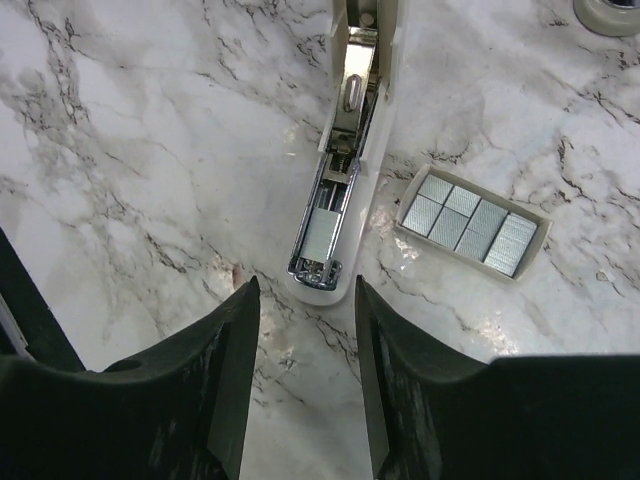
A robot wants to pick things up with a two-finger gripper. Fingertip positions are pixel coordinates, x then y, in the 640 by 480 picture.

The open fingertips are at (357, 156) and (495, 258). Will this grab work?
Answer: No

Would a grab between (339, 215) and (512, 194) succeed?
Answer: No

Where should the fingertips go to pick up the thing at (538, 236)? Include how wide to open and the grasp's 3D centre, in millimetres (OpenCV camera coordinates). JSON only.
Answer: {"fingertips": [[410, 273], [472, 148]], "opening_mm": 64, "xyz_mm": [54, -14, 176]}

